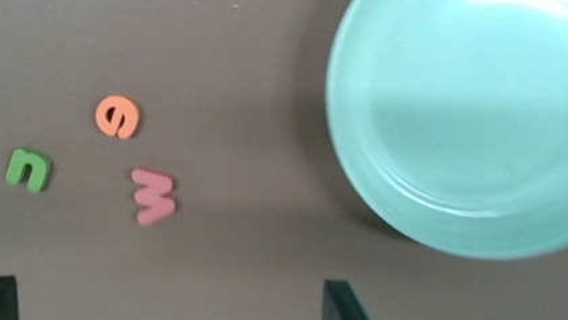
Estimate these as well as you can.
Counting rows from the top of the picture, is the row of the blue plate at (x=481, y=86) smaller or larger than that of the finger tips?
smaller
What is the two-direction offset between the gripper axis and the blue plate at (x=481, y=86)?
right by 6.8 inches, up by 2.1 inches
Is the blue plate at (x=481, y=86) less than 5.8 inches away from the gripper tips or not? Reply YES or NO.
NO
